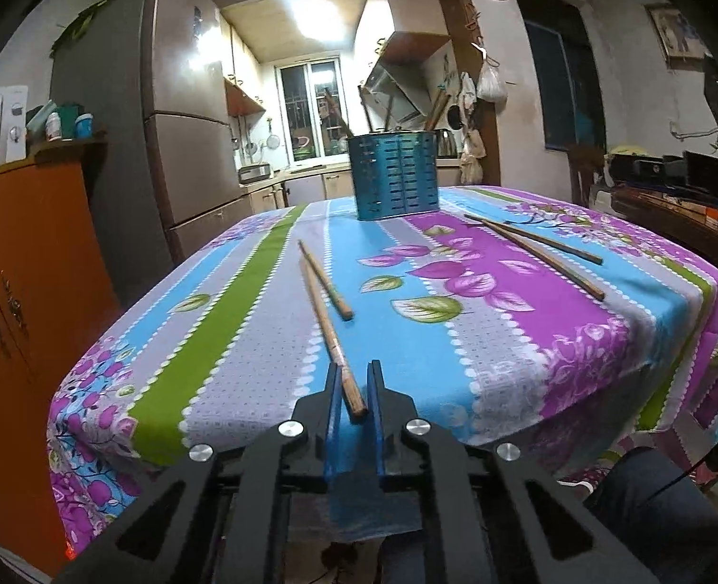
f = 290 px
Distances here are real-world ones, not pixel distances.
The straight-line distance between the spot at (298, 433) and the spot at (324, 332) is 10.3 cm.
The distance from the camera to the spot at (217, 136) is 91.9 cm.
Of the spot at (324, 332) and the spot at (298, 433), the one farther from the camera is the spot at (324, 332).
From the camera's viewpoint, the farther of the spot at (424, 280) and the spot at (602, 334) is the spot at (424, 280).
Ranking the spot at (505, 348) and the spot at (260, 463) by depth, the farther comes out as the spot at (505, 348).
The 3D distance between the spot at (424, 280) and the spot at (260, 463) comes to 18.9 cm.
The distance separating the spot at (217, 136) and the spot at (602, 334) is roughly 122.4 cm.
